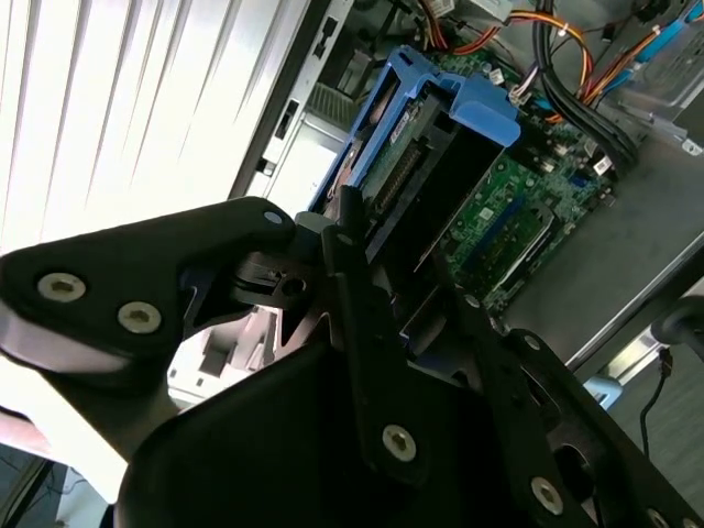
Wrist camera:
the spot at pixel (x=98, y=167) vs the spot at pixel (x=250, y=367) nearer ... The spot at pixel (x=98, y=167)
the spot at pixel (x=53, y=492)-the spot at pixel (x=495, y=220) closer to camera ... The spot at pixel (x=495, y=220)
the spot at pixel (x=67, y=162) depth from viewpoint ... 18.3 inches
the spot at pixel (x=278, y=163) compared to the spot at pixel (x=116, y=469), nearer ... The spot at pixel (x=116, y=469)
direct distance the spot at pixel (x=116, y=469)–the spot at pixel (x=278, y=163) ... 10.2 inches
